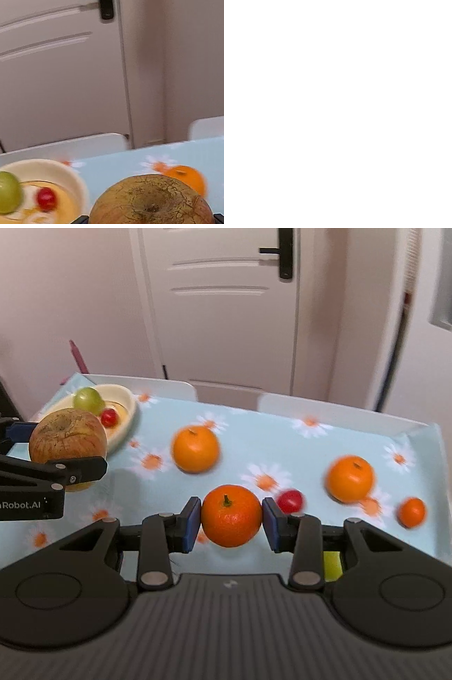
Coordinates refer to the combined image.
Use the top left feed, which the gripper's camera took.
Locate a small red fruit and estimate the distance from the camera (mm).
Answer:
(46, 197), 299 mm

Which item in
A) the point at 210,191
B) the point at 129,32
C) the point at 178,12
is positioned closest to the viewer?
the point at 210,191

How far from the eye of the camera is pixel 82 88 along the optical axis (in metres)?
1.273

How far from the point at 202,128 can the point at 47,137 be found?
1125mm

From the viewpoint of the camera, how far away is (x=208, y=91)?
731mm

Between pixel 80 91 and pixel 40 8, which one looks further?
pixel 80 91

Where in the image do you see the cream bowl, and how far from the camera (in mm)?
[73, 180], 317 mm

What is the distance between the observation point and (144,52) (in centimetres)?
120.8

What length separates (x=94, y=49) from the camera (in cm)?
118.0

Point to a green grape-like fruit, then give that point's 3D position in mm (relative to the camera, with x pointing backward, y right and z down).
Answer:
(3,192), at (-292, -141, 94)

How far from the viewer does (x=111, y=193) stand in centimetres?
12.9

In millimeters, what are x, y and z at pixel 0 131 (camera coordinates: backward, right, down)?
(-1332, -626, 85)

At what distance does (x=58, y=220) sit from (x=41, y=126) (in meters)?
1.109

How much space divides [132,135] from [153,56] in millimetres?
468

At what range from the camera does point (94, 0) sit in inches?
42.13

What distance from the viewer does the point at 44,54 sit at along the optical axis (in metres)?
1.169

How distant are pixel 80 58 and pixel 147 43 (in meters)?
0.323

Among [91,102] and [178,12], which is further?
[91,102]

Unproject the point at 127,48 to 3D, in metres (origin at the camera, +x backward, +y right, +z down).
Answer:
(-1.191, 0.067, -0.306)

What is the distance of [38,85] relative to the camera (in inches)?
48.78
